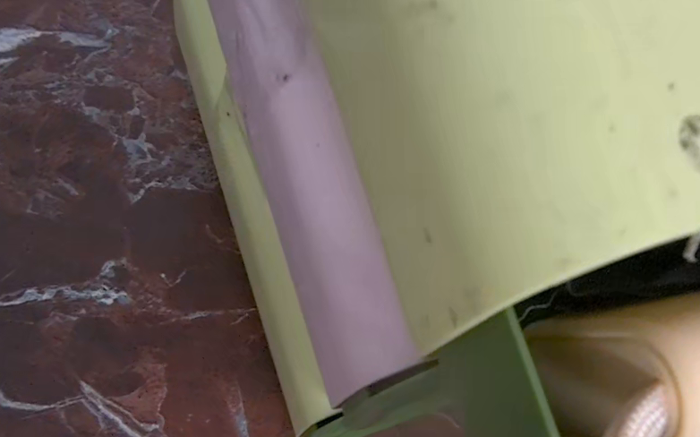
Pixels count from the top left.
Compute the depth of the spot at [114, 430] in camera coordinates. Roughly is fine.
Roughly 26 cm from the viewpoint.

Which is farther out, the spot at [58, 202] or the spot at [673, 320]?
It's the spot at [58, 202].

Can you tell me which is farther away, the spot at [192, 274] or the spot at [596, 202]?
the spot at [192, 274]

